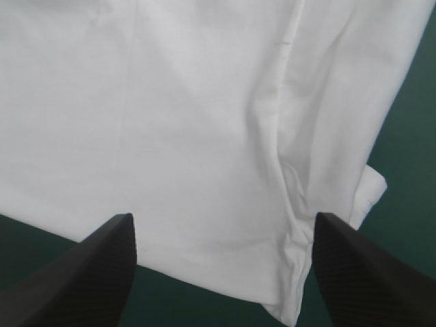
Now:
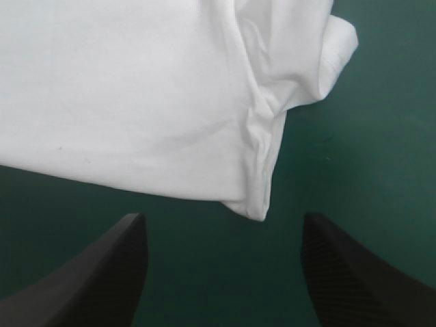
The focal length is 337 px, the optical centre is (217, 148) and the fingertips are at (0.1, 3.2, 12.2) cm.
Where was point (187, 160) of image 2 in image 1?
[229, 263]
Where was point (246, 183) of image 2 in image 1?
[280, 293]
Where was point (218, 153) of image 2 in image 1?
[257, 262]
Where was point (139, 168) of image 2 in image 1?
[188, 263]
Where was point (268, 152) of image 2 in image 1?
[301, 273]
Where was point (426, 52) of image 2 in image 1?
out of view
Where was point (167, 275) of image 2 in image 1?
out of view
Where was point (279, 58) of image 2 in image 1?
[314, 204]
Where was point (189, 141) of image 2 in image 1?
[232, 247]
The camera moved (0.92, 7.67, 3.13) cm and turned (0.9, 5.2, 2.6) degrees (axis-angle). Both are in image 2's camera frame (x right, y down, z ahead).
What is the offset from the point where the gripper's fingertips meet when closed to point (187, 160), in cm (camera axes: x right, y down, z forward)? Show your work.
Same point in image 1: (229, 263)
Lens distortion: small
Corrected for the turn = (229, 263) rotated by (-0.9, -5.2, -2.6) degrees = (204, 269)
Disparity in y = 269 − 160 = 109 px
Pixels from centre = 269 − 148 = 121 px
Depth = (focal length × move down − pixels from centre × move ahead) ÷ disparity = (337 × 7.67 − 121 × 3.13) ÷ 109 = (2584.79 − 378.73) ÷ 109 = 2206.06 ÷ 109 = 20.2 cm
Right of the camera = (x − centre x) × depth ÷ focal length = (187 − 217) × 20.2 ÷ 337 = -1.8 cm
Down from the camera = (y − centre y) × depth ÷ focal length = (160 − 148) × 20.2 ÷ 337 = 0.7 cm
Offset = (right, down, depth) − fingertips = (-1.8, 0.7, 20.2) − (0.1, 3.2, 12.2) = (-1.9, -2.5, 8.0) cm
Between the fingers? no
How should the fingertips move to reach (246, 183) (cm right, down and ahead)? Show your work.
Same point in image 1: (280, 293)
Lens distortion: small
Corrected for the turn = (280, 293) rotated by (-0.9, -5.2, -2.6) degrees = (256, 295)
Disparity in y = 295 − 183 = 112 px
Pixels from centre = 295 − 148 = 147 px
Depth = (focal length × move down − pixels from centre × move ahead) ÷ disparity = (337 × 7.67 − 147 × 3.13) ÷ 112 = (2584.79 − 460.11) ÷ 112 = 2124.68 ÷ 112 = 19.0 cm
Right of the camera = (x − centre x) × depth ÷ focal length = (246 − 217) × 19.0 ÷ 337 = 1.6 cm
Down from the camera = (y − centre y) × depth ÷ focal length = (183 − 148) × 19.0 ÷ 337 = 2.0 cm
Offset = (right, down, depth) − fingertips = (1.6, 2.0, 19.0) − (0.1, 3.2, 12.2) = (1.5, -1.2, 6.8) cm
Between the fingers? no
